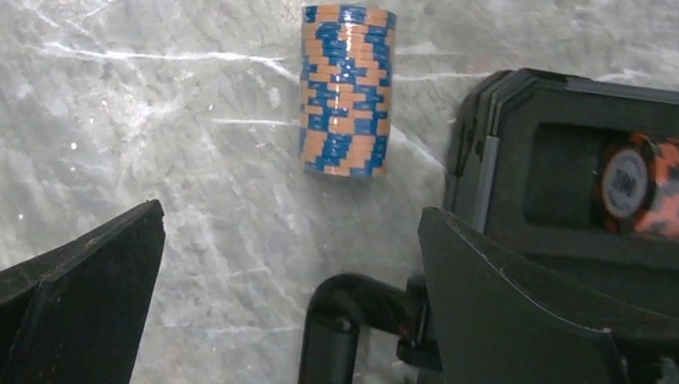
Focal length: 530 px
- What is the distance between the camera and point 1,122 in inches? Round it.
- 9 in
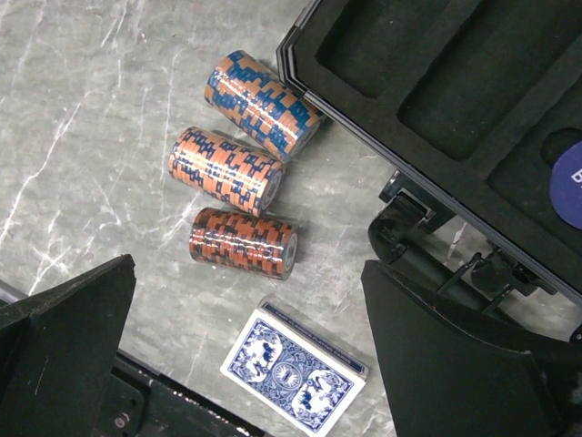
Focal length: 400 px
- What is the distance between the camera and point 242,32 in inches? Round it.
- 10 in
